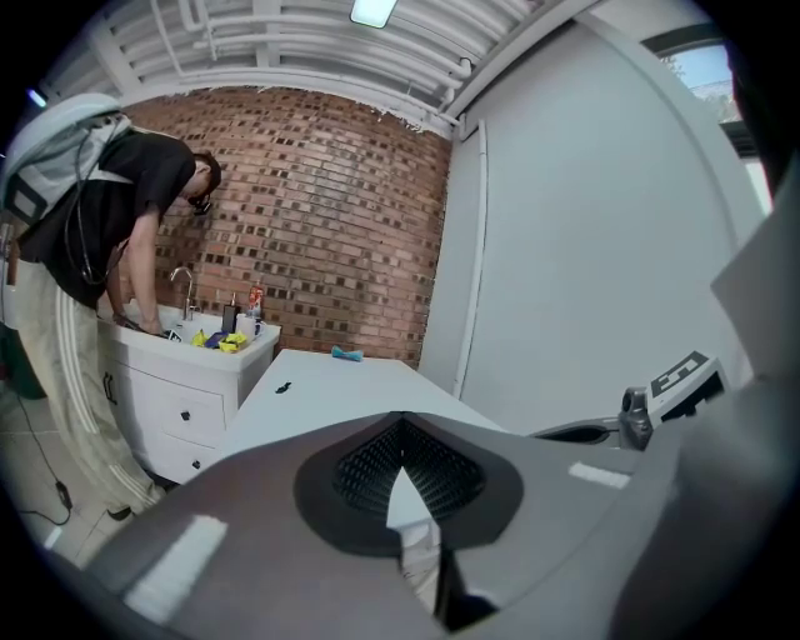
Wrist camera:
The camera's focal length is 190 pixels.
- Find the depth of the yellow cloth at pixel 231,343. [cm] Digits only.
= 51
